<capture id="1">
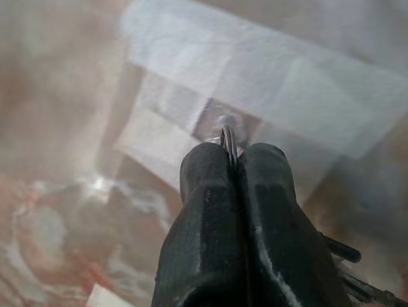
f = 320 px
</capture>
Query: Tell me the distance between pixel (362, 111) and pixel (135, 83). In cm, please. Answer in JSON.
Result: {"value_cm": 9.8}
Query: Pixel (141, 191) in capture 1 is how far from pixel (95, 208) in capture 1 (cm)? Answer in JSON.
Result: {"value_cm": 4.6}
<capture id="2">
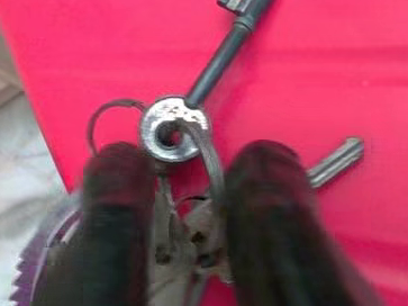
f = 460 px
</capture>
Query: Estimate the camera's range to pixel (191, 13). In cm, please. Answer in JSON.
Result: {"value_cm": 14.2}
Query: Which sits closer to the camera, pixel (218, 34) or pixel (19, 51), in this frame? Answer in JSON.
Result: {"value": "pixel (218, 34)"}
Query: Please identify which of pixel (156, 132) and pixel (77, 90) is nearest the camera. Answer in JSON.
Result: {"value": "pixel (156, 132)"}
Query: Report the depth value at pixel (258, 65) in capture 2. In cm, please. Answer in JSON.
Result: {"value_cm": 12.5}
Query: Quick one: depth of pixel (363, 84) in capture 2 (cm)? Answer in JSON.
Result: {"value_cm": 11.4}
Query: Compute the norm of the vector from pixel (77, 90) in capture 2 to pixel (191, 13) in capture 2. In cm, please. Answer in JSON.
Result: {"value_cm": 4.9}
